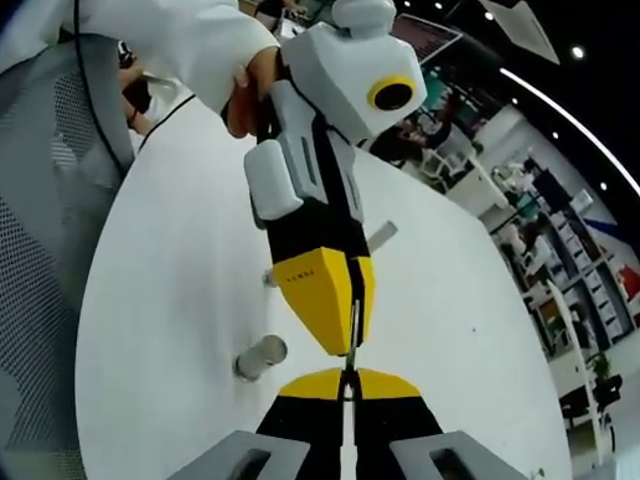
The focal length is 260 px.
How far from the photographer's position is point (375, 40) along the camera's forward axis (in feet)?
0.347

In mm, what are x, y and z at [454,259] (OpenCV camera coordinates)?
(317, 44, 565)

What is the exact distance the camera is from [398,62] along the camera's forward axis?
10.9 cm

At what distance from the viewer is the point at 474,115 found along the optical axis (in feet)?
15.048

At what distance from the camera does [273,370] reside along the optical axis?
20.7 cm

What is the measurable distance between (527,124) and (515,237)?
302.1 centimetres

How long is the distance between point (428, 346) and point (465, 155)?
3180 mm

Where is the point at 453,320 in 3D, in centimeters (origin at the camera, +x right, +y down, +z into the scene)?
(23.4, 14.0, 40.7)

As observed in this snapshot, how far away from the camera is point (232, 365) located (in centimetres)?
19.0

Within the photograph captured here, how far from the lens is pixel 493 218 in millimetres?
3210

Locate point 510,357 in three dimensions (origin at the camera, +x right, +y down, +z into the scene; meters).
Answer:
(0.453, 0.277, 0.462)

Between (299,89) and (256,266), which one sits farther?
(256,266)

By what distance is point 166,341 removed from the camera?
0.172m

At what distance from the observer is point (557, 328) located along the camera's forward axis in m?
2.754

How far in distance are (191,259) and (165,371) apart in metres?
0.107

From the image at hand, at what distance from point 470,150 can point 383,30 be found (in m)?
3.347

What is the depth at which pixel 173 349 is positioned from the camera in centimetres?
17.1

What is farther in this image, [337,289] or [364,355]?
[364,355]

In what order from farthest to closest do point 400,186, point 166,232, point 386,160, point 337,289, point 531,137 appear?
1. point 531,137
2. point 386,160
3. point 400,186
4. point 166,232
5. point 337,289

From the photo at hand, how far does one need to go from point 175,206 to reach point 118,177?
3.58 inches

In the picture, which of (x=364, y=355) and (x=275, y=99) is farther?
(x=364, y=355)

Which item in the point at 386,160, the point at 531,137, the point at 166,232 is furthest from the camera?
the point at 531,137

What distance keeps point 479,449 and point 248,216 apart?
29.9cm
